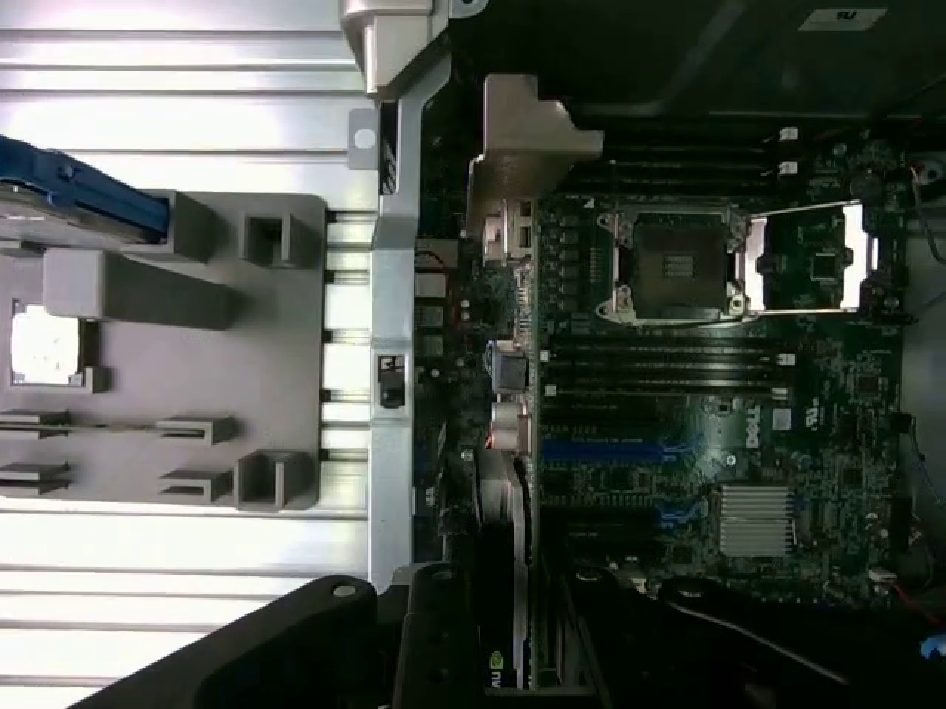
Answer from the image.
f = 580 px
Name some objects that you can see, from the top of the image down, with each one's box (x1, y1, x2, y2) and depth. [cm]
green computer motherboard: [531, 140, 909, 606]; 36.3 cm
gray plastic block: [121, 191, 220, 263]; 36.1 cm
gray plastic block: [0, 192, 349, 504]; 38.2 cm
gray plastic block: [238, 213, 321, 269]; 34.2 cm
gray plastic block: [43, 248, 235, 331]; 24.4 cm
gray plastic block: [157, 415, 236, 446]; 36.0 cm
gray plastic block: [234, 451, 316, 511]; 36.4 cm
gray plastic block: [161, 470, 234, 504]; 36.6 cm
silver heat sink: [720, 484, 794, 557]; 35.8 cm

